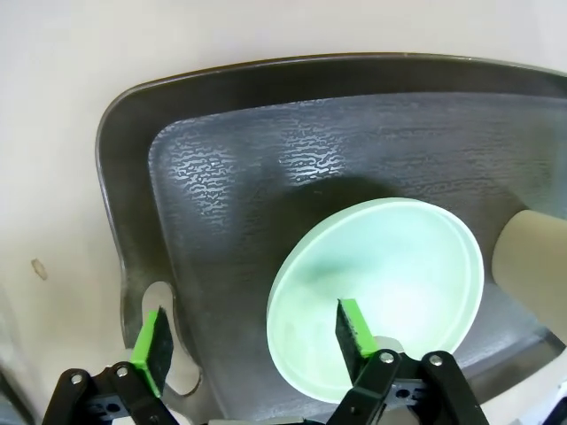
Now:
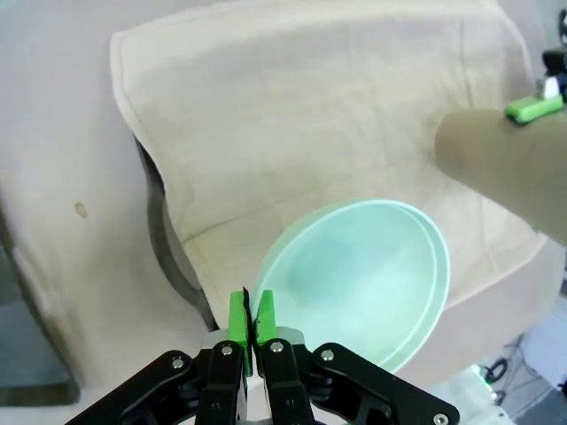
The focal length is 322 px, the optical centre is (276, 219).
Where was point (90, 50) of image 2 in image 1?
[62, 47]
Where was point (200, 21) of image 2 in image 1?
[226, 23]
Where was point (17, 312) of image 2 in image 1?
out of view
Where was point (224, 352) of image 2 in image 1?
on the gripper
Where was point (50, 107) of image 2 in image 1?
[5, 123]
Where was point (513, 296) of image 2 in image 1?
[525, 386]
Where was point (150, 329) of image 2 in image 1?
hidden
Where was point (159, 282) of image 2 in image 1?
hidden
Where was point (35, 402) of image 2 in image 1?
out of view
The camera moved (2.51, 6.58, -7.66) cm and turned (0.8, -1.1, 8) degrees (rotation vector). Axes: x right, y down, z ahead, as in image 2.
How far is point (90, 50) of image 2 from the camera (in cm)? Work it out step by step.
Same point in image 1: (62, 47)
Lens distortion: too large to triangulate
Depth by eye ≈ 22.2 cm
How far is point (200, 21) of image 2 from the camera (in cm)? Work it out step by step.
Same point in image 1: (226, 23)
Lens distortion: too large to triangulate
Depth by eye ≈ 23.0 cm
